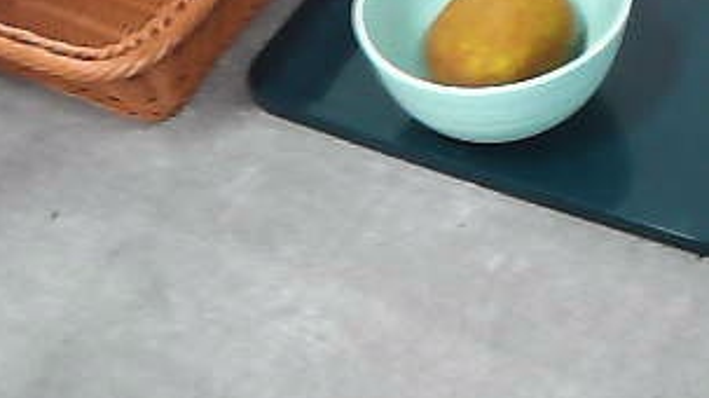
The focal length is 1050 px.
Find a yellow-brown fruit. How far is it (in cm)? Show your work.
Location: (501, 26)
Edges: (424, 42), (575, 11)
Apparent span = sqrt((575 - 424)^2 + (42 - 11)^2) = 154 px
Actual span ≈ 6.8 cm
Distance = focal length * actual span / apparent span = 1050 * 6.8 / 154 = 46.4 cm
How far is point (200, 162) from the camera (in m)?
0.508
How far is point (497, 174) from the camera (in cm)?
47.3
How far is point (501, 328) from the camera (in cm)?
43.3
